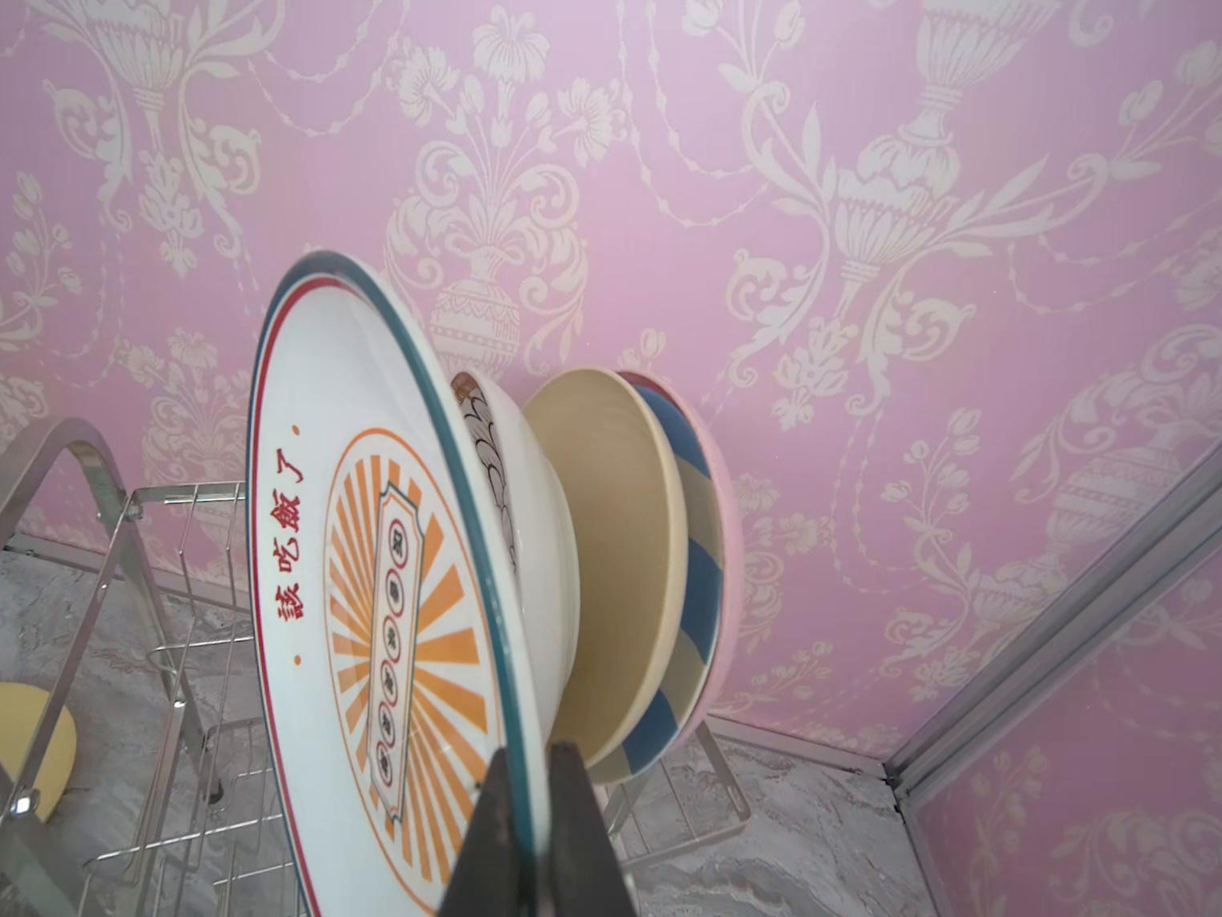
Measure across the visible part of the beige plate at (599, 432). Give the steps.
Actual size: about 16.0 cm
Edge pixels: (596, 369), (627, 735)
Size in the image = sqrt((627 - 596)^2 + (735 - 369)^2) = 367 px
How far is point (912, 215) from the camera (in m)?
0.38
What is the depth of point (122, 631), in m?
0.62
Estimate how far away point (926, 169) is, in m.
0.36
